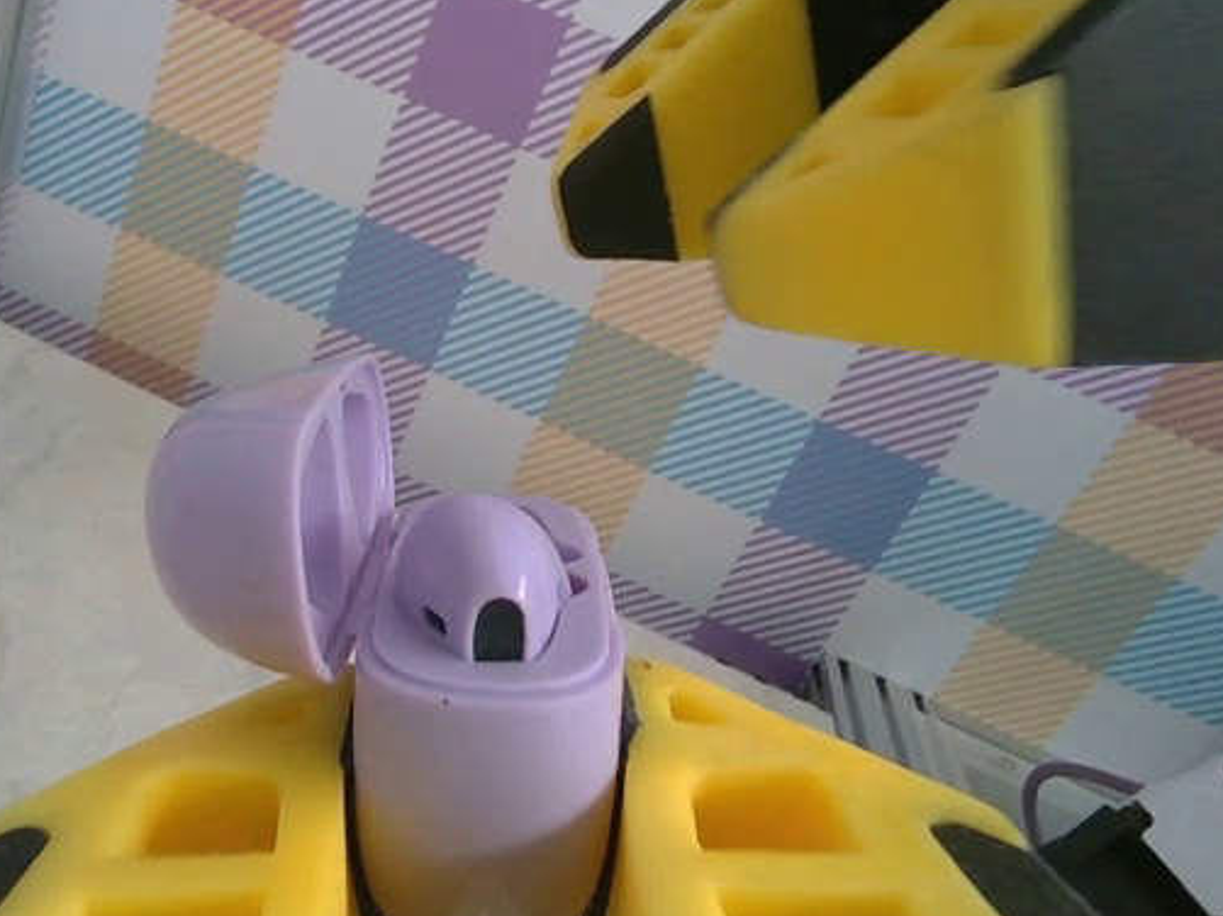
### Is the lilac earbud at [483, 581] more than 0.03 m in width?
nope

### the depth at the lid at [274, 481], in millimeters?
About 69 mm from the camera.

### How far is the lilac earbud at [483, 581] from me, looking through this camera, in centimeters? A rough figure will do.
The camera is 7 cm from the lilac earbud at [483, 581].

